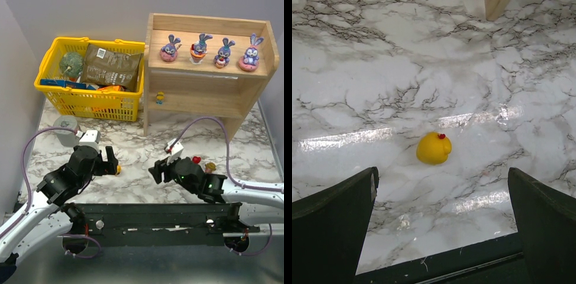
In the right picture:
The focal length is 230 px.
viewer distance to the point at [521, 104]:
34.2cm.
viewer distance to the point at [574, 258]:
6.5cm.
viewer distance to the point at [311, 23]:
30.1cm.
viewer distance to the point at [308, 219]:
8.2cm.
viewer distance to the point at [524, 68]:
34.9cm.
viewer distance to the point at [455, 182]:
31.5cm.
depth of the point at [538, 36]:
35.8cm.
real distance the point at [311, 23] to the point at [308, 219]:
30.1cm.
